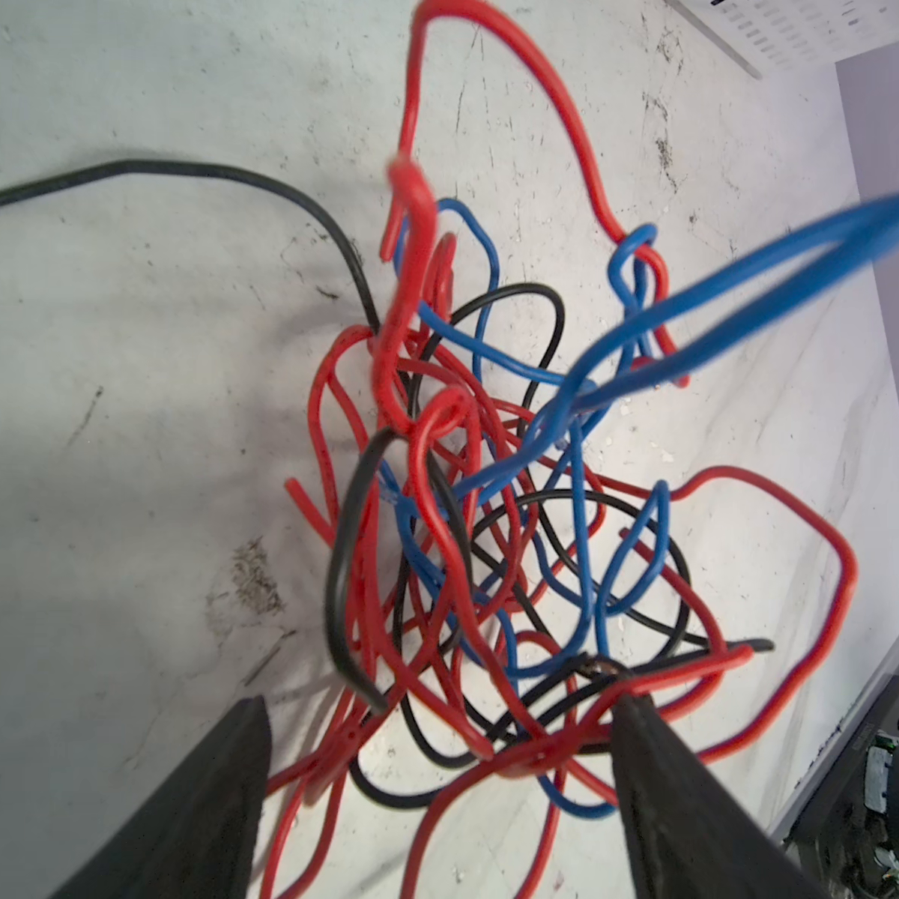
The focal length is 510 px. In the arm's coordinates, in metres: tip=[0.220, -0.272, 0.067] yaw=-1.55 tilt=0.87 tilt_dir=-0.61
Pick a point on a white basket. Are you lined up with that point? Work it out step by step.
White basket: at (779, 35)
Spot straight below the gripper: (331, 682)
Gap right in the image ≈ 0.252 m
Gap up in the image ≈ 0.315 m
Image right, in the arm's axes = (cos(yaw), sin(yaw)) = (cos(-1.55), sin(-1.55)) = (0.021, -1.000)
Image up, in the arm's axes = (-sin(yaw), cos(yaw)) = (1.000, 0.021)
Move = gap right * image right + gap up * image up = 0.252 * (0.021, -1.000) + 0.315 * (1.000, 0.021) = (0.320, -0.245) m
New position = tip + move = (0.220, -0.272) + (0.320, -0.245) = (0.540, -0.517) m
Length of the move = sqrt(0.320^2 + (-0.245)^2) = 0.403 m
Lined up (within 0.02 m)? 0.403 >= 0.02, so no
